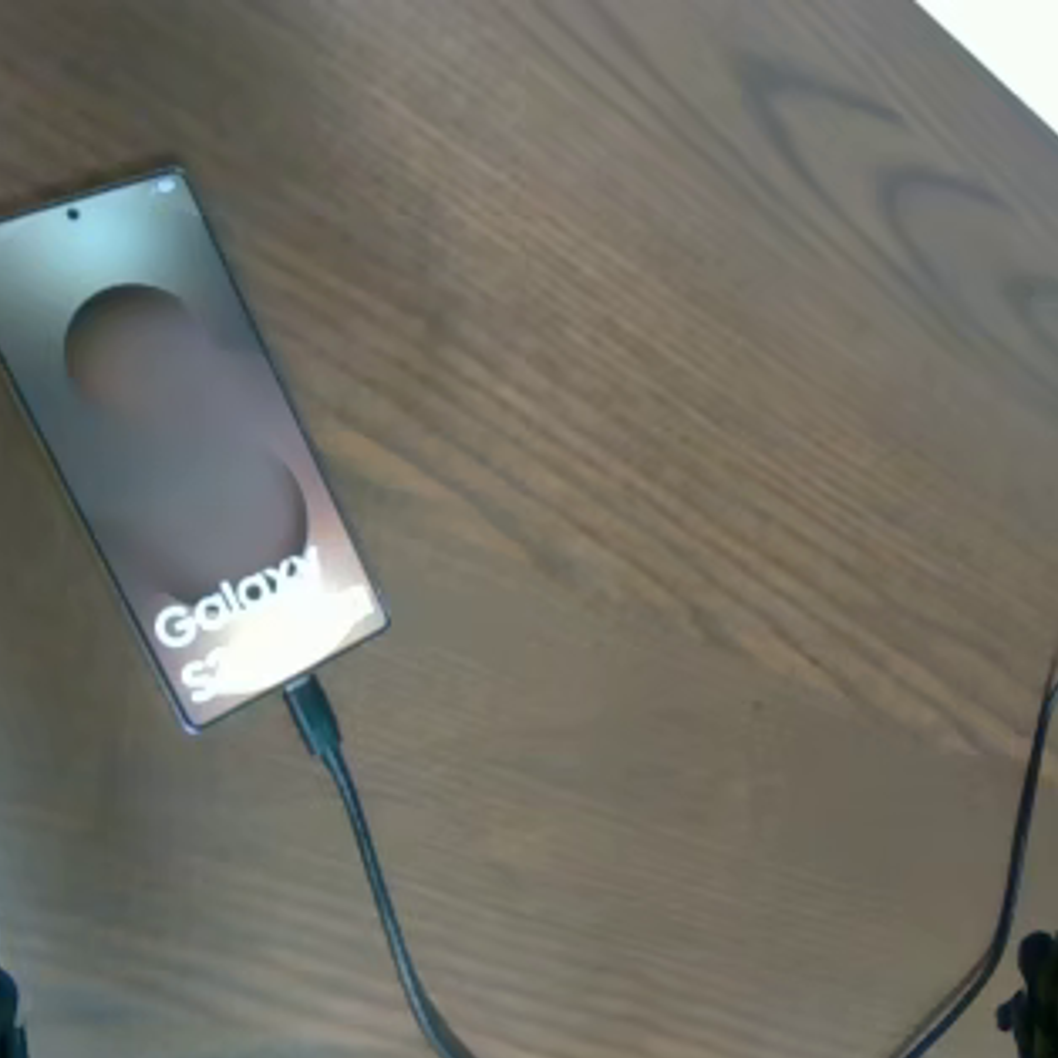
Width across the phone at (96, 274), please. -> 7.5 cm
